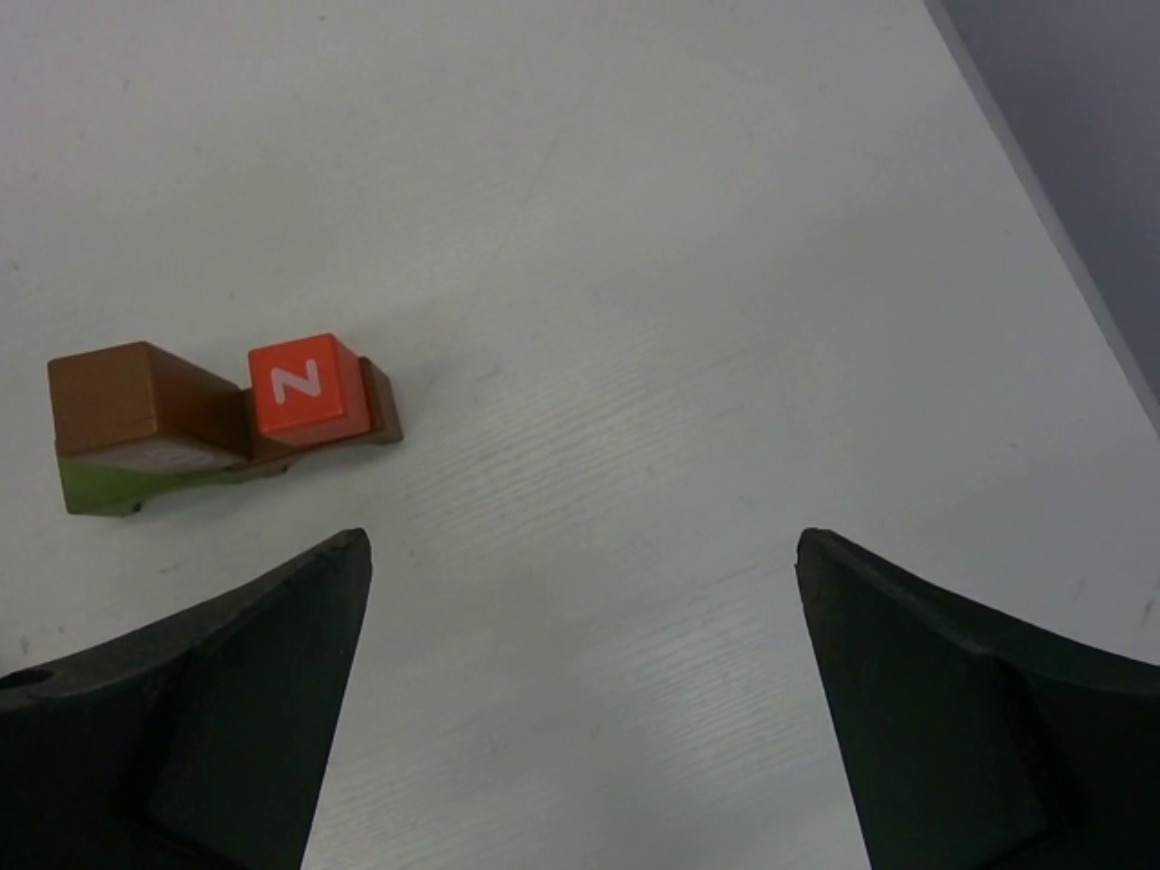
Query: After a vertical flip of this frame, where would the brown cube located at (x=138, y=408) appear: left or right?
Result: left
Query: If the camera turned away from the red-orange cube located at (x=309, y=379) by mistake, from which edge of the view would the red-orange cube located at (x=309, y=379) leave, left or right?
Result: left
